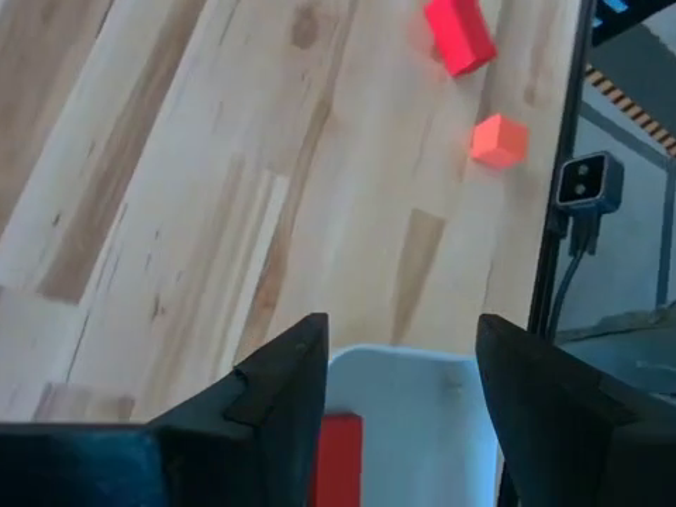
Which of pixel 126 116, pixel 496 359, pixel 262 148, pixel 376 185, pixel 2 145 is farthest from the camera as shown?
pixel 376 185

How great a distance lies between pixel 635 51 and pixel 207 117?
2212 millimetres

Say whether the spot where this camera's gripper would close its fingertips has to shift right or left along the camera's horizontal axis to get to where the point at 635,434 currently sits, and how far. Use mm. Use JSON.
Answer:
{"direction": "right", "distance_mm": 20}

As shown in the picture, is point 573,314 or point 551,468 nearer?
point 551,468

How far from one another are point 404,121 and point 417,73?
1.73 inches

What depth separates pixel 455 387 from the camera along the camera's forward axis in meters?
0.330

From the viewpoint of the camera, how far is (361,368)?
0.313m

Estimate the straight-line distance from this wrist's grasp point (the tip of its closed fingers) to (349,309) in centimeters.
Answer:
21.0

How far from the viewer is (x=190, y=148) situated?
287 mm

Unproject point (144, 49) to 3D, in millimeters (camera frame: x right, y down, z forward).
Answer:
(-116, -122, 282)

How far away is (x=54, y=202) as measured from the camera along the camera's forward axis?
0.840ft

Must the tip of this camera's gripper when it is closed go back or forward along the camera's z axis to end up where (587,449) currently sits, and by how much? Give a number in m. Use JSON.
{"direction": "back", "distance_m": 0.048}

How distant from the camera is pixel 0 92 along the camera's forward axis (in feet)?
0.827

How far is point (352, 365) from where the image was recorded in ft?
1.019

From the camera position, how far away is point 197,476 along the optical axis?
0.042 meters

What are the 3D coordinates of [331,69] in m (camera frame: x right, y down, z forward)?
(-0.004, -0.132, 0.330)

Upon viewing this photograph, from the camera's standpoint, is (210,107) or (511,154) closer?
(210,107)

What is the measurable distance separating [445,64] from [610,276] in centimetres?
162.2

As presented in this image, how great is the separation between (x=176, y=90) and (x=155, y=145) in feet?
0.124

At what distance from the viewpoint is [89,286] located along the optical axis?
10.17 inches

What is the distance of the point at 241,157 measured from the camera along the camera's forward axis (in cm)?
29.9

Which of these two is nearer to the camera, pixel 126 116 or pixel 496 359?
pixel 496 359

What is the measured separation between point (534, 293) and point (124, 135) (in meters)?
0.331

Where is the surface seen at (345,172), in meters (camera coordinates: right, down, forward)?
(0.006, -0.058, 0.326)

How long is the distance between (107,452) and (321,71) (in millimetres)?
326

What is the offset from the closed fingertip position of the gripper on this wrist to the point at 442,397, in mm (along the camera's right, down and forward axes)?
(60, 87, 224)

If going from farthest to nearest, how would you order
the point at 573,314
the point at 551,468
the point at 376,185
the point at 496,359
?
the point at 573,314 → the point at 376,185 → the point at 496,359 → the point at 551,468
